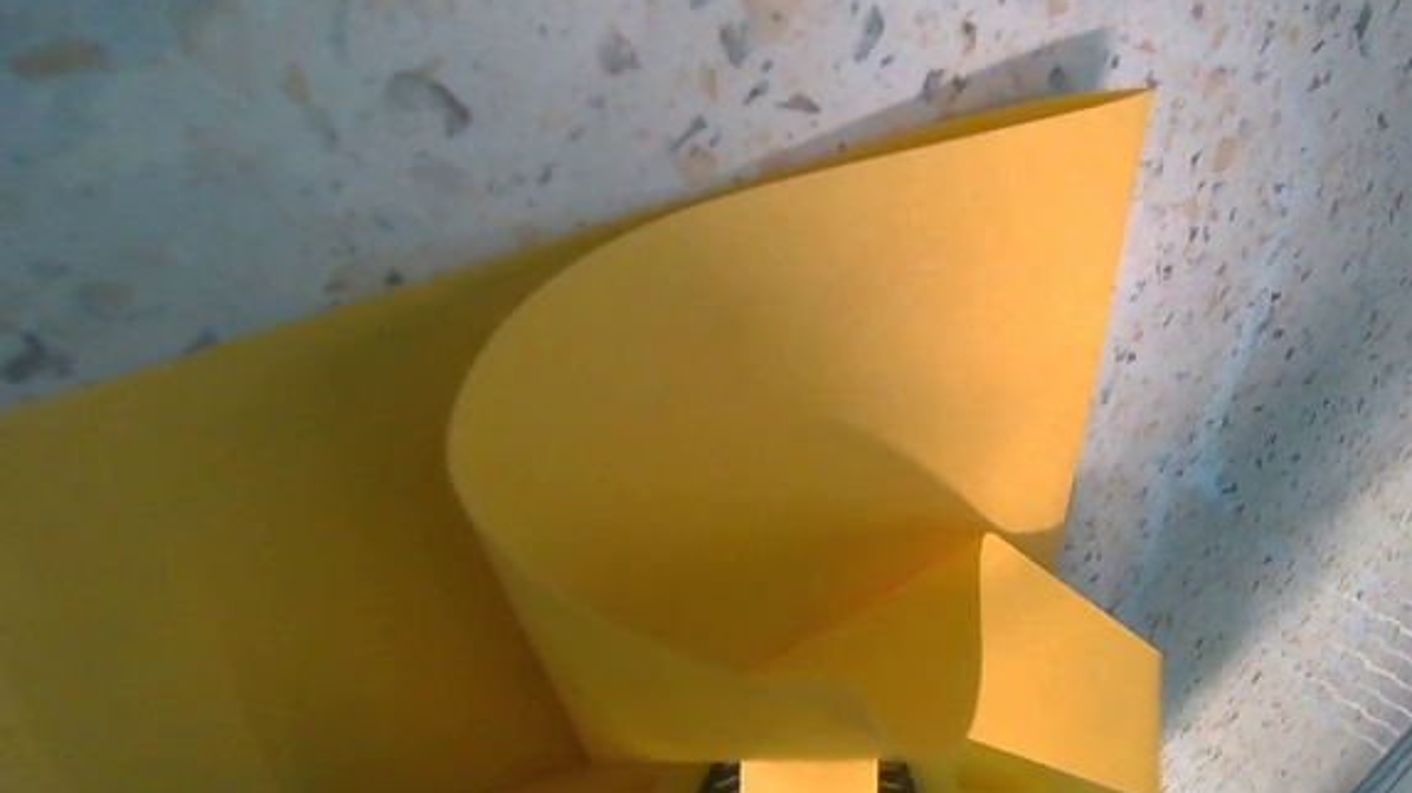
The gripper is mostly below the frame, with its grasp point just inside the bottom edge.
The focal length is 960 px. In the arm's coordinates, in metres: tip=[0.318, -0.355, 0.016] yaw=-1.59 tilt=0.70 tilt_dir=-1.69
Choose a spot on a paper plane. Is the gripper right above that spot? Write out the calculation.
Paper plane: at (789, 446)
Going straight down, the gripper lands at: (780, 753)
Error right in the picture ≈ 0.002 m
Error up in the picture ≈ 0.035 m
Picture right, in the arm's axes = (cos(yaw), sin(yaw)) = (cos(-1.59), sin(-1.59)) = (-0.019, -1.000)
Picture up, in the arm's axes = (-sin(yaw), cos(yaw)) = (1.000, -0.019)
Move = error right × picture right + error up × picture up = 0.002 × (-0.019, -1.000) + 0.035 × (1.000, -0.019) = (0.035, -0.003) m
Goal = tip + move = (0.318, -0.355) + (0.035, -0.003) = (0.353, -0.358) m
Distance to move = √(0.035² + (-0.003)²) = 0.035 m
Lined up (within 0.02 m)? 0.035 ≥ 0.02, so no
